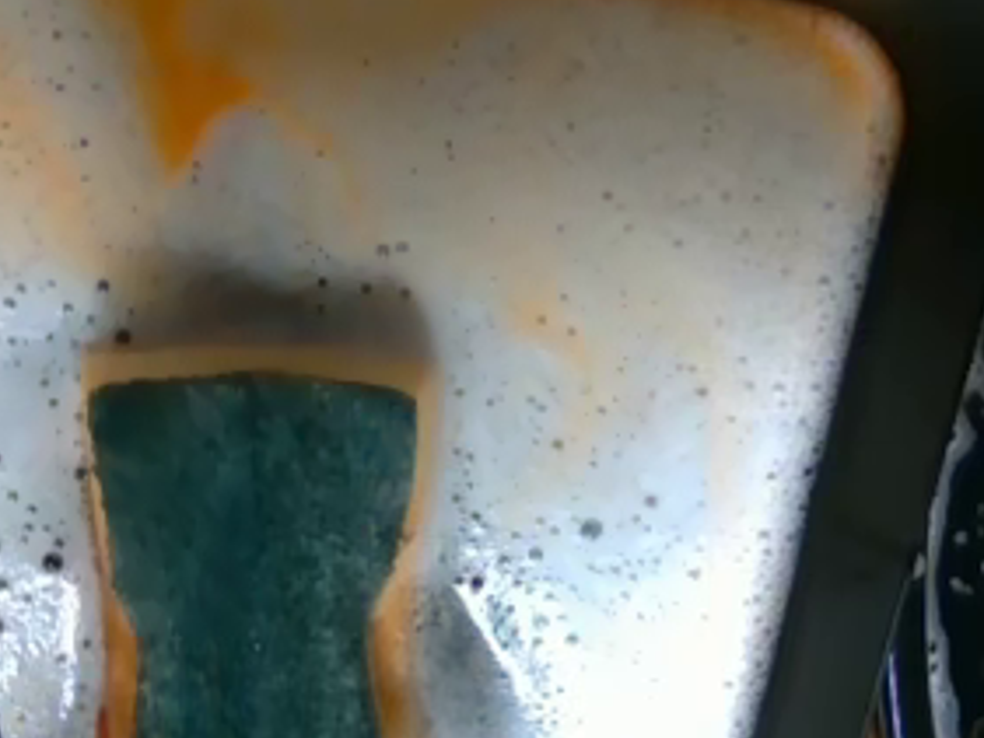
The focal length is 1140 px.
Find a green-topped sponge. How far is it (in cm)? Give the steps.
Pixel: (250, 442)
Endpoints: (106, 641), (407, 641)
Size in pixels = 407 − 106 = 301 px
Actual size ≈ 4.7 cm
Depth = focal length × actual size ÷ size in pixels = 1140 × 4.7 ÷ 301 = 17.8 cm
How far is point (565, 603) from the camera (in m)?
0.194
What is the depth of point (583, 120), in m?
0.188
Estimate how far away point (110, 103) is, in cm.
17.9
